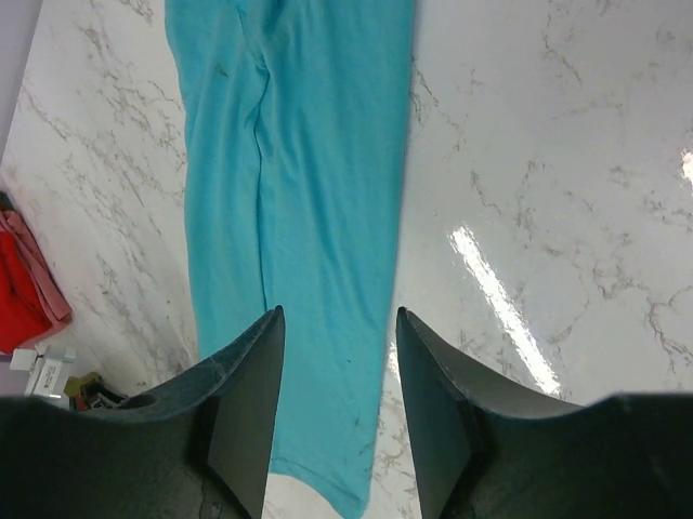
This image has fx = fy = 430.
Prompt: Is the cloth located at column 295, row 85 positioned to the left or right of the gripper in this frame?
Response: left

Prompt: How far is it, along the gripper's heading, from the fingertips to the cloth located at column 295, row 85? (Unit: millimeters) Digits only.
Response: 192

